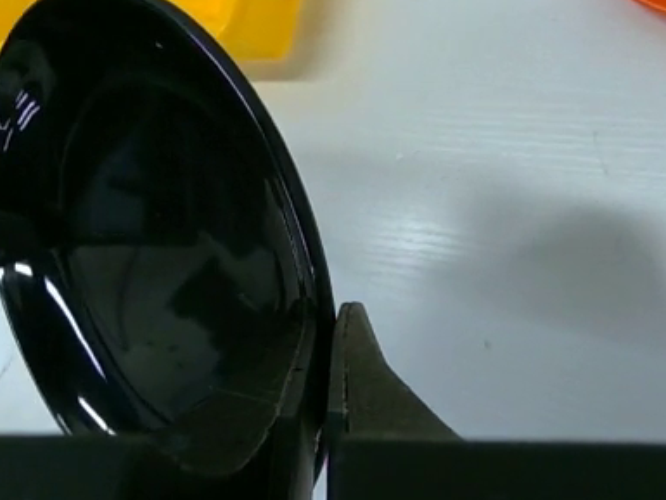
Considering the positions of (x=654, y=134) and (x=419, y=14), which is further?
(x=419, y=14)

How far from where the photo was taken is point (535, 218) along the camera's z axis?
12.12 inches

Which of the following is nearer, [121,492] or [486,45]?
[121,492]

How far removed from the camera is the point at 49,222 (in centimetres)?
22.6

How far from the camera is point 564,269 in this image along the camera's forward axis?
29.7 centimetres

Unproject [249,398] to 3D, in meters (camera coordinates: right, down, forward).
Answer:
(-0.011, 0.020, 0.091)

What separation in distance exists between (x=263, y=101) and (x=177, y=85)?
257 millimetres

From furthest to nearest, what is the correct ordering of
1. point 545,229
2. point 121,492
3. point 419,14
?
point 419,14 > point 545,229 > point 121,492

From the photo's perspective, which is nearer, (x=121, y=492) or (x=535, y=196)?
(x=121, y=492)

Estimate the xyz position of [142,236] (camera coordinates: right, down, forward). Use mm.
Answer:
(-56, -4, 203)

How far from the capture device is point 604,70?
29.8 centimetres

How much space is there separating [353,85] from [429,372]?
0.545 feet

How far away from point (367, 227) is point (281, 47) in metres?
0.13

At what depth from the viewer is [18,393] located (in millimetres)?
547

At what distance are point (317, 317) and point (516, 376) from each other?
0.20 meters

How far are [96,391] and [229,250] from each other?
0.08 metres

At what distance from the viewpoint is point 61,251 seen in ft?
0.75

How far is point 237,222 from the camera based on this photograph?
6.82 inches

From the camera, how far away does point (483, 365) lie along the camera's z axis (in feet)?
1.03

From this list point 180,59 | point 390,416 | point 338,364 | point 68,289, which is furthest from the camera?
point 68,289

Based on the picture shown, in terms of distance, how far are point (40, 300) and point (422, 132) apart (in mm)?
203

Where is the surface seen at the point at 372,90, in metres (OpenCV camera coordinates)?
(0.022, -0.089, 0.375)

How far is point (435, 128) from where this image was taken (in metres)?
0.35
